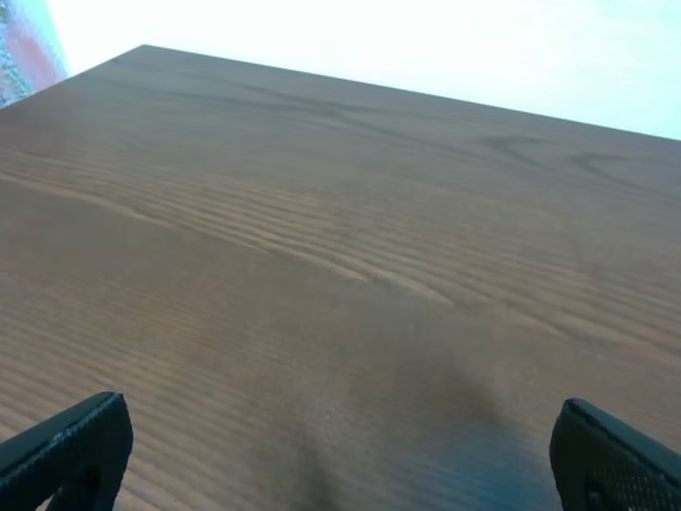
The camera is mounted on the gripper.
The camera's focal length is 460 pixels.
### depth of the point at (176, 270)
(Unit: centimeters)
It's 33.1 cm away.

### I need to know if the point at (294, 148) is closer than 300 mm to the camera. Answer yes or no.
No.

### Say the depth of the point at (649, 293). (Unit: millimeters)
I'd say 332 mm.

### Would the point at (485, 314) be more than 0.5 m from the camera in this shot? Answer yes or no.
No.

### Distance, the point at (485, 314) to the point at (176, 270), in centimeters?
About 21.8 cm, straight-line.

